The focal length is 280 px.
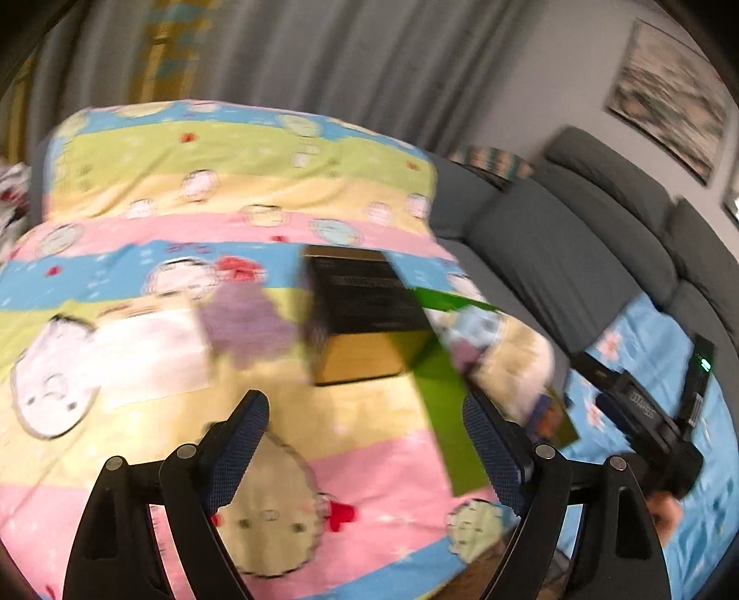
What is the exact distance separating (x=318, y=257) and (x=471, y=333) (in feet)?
0.758

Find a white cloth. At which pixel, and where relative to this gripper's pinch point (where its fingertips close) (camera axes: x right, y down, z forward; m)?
(148, 351), offset (-0.196, -0.003, 0.070)

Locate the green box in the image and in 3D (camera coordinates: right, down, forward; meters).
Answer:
[444,383], at (0.085, 0.074, 0.297)

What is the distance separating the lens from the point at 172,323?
22.8 cm

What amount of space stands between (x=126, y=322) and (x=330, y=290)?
0.705ft

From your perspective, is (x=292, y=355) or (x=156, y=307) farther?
(x=292, y=355)

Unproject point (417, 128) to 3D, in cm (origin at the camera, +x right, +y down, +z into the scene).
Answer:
(23.6, -87.1, 110.4)

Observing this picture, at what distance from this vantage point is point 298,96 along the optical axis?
29.44 inches

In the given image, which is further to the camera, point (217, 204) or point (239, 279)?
point (217, 204)

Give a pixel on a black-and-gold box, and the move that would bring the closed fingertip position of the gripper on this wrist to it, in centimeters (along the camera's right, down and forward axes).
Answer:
(370, 319), offset (0.4, -3.2, 14.6)

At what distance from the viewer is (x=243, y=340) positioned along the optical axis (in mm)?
264

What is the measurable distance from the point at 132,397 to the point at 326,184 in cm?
56.0

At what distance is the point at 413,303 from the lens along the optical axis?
1.048 feet

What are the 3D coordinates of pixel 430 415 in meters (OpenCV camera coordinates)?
(0.074, 0.115, 0.310)

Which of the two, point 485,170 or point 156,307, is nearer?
point 156,307

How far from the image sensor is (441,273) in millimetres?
614

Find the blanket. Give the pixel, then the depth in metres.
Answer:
(231, 176), 0.482 metres

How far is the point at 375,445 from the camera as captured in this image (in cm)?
27.5

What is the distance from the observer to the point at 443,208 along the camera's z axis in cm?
82.1

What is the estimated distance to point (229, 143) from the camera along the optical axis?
450 mm

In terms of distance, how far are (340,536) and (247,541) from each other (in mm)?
80
